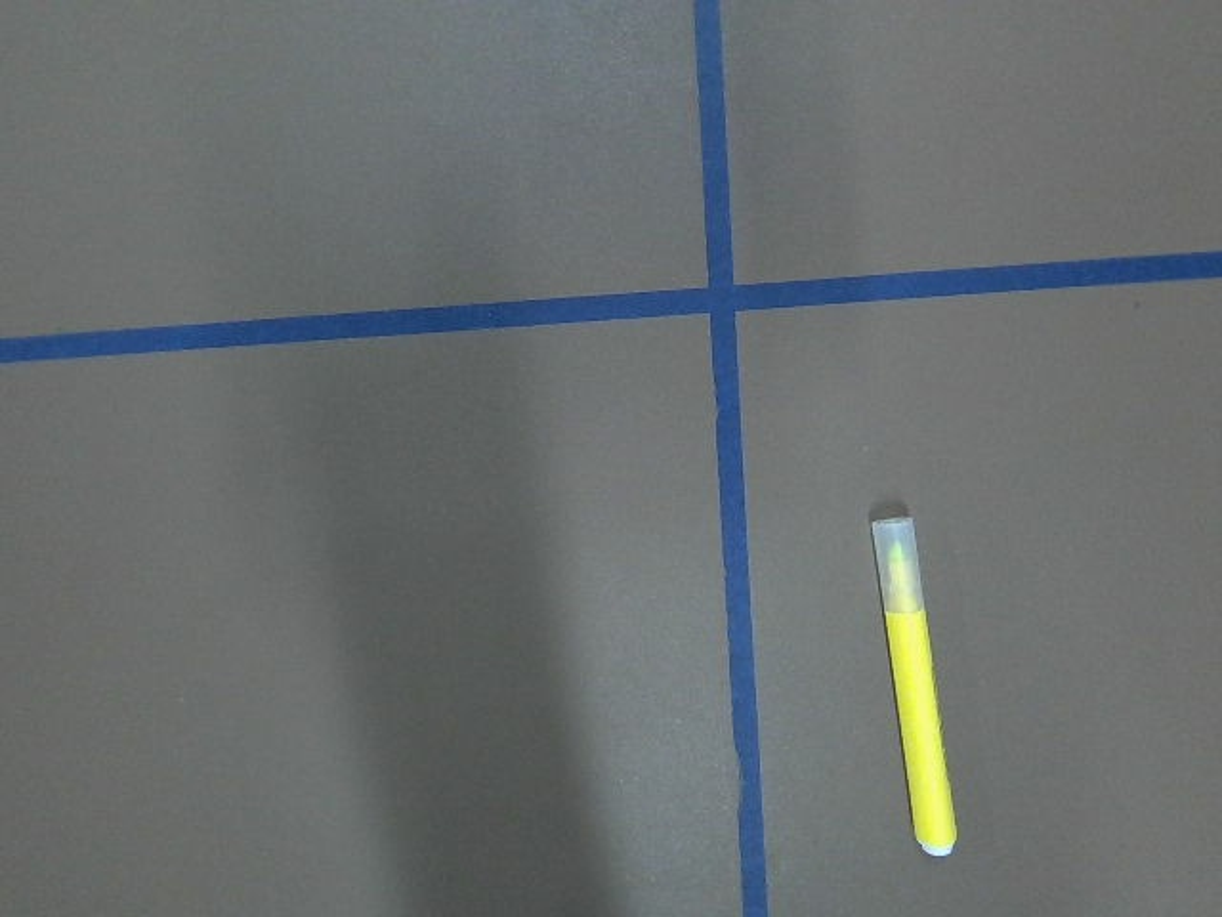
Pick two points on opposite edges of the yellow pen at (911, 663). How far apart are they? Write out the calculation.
Real size ≈ 13.4 cm
Edge pixels: (891, 518), (938, 855)
Apparent size = sqrt((938 - 891)^2 + (855 - 518)^2) = 340 px
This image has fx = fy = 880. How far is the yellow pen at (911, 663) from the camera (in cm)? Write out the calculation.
Distance from the camera = focal length * real size / apparent size = 880 * 13.4 / 340 = 34.7 cm
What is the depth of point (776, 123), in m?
0.344
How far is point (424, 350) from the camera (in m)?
0.354
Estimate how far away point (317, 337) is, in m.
0.356
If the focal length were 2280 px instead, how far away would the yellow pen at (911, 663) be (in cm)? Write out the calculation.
Distance from the camera = focal length * real size / apparent size = 2280 * 13.4 / 340 = 89.9 cm
